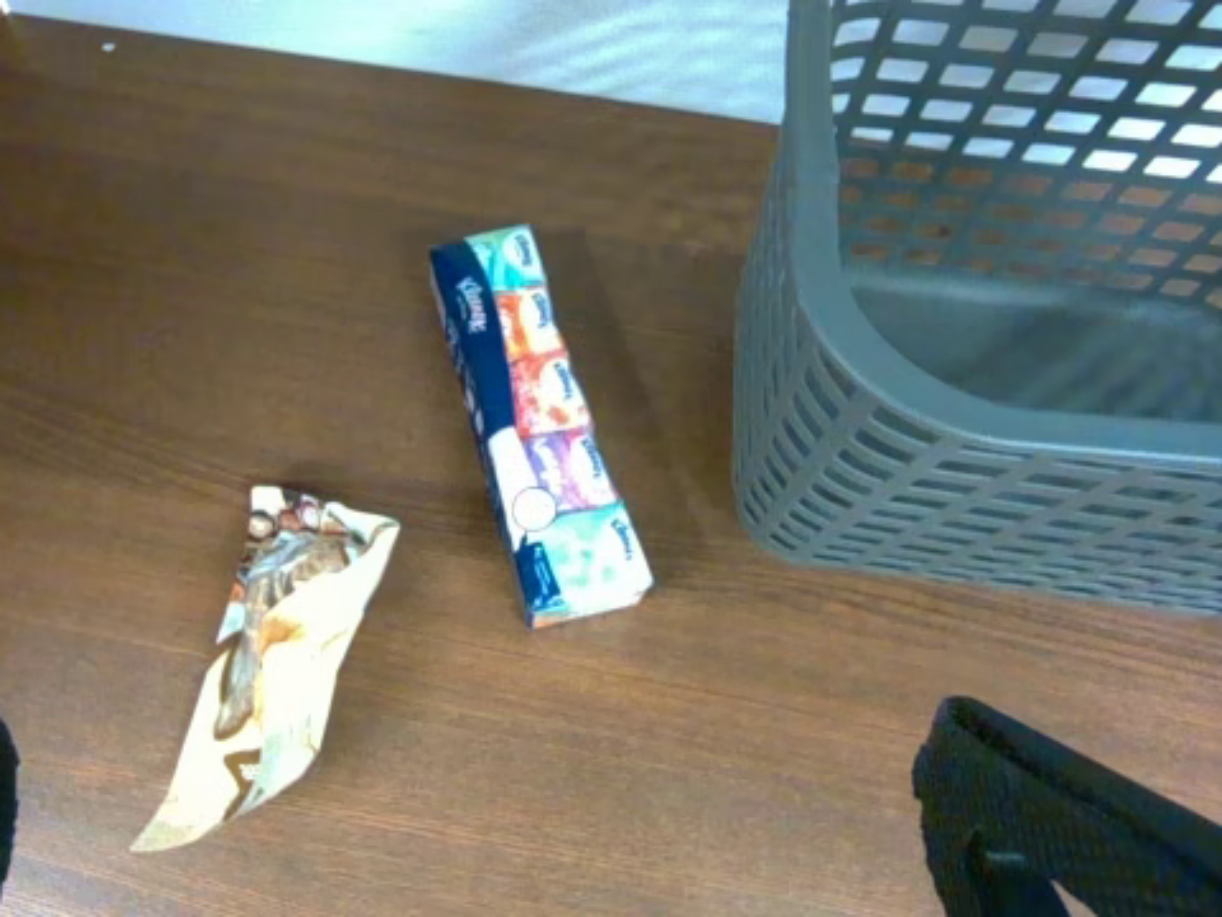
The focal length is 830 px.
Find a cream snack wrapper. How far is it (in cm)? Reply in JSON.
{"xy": [319, 546], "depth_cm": 47.9}
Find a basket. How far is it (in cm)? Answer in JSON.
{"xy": [1027, 304], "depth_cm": 59.0}
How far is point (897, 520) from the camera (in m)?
0.394
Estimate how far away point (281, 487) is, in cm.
53.5
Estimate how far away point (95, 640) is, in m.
0.509
